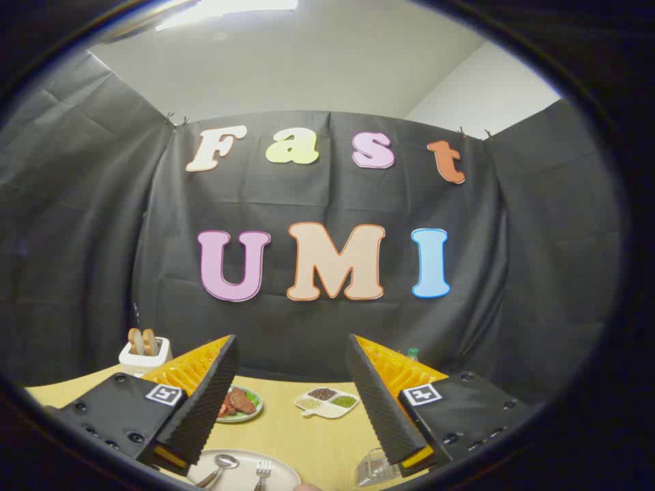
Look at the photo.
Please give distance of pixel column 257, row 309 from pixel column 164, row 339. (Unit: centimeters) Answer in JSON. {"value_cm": 36.2}
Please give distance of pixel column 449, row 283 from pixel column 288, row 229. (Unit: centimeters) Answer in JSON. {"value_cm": 68.7}
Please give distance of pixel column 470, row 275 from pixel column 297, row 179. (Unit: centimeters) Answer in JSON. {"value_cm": 85.9}
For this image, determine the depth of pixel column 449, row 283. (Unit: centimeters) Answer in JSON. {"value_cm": 80.4}
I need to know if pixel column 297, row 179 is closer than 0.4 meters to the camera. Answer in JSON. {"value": false}
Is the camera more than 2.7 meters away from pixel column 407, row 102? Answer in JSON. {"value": false}
